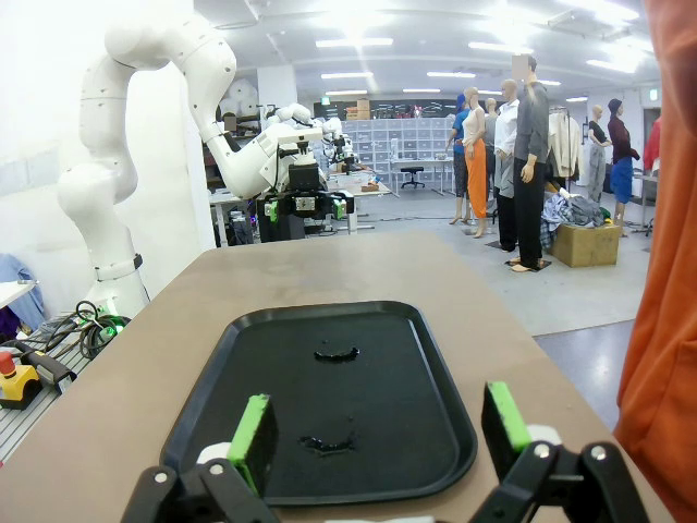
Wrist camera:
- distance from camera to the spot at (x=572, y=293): 263.3 centimeters.
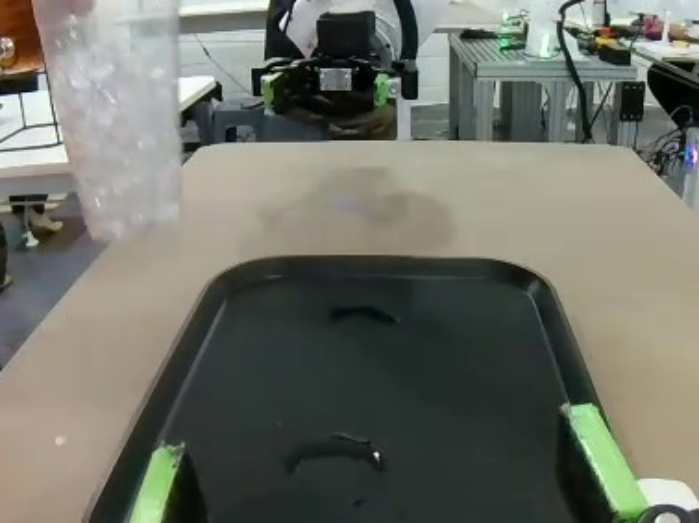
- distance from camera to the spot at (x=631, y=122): 237.6 centimeters.
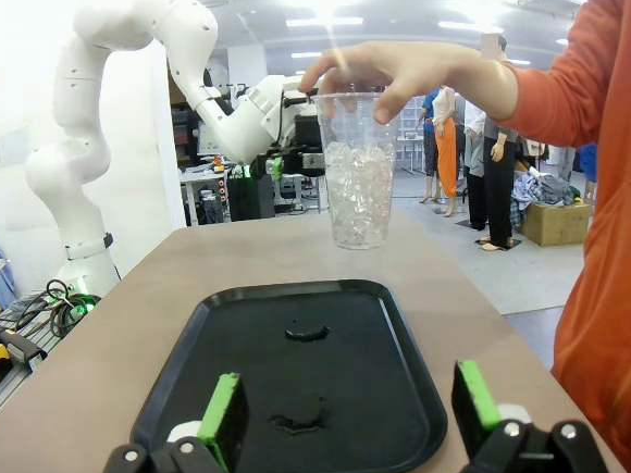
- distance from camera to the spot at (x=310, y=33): 509.6 centimeters.
